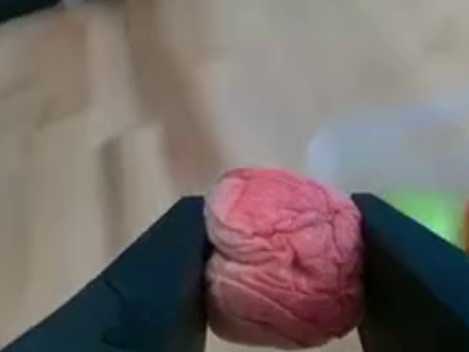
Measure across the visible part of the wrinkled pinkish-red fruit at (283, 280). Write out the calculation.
Real span ≈ 2.6 cm
Edge pixels: (283, 171), (283, 349)
Span in pixels = 349 - 171 = 178 px
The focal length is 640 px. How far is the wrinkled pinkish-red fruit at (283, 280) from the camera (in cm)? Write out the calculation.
Depth = focal length * real span / span in pixels = 640 * 2.6 / 178 = 9.3 cm
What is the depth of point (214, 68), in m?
0.501
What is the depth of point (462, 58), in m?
0.433
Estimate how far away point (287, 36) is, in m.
0.506
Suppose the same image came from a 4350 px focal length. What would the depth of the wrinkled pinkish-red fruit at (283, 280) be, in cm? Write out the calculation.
Depth = focal length * real span / span in pixels = 4350 * 2.6 / 178 = 63.5 cm
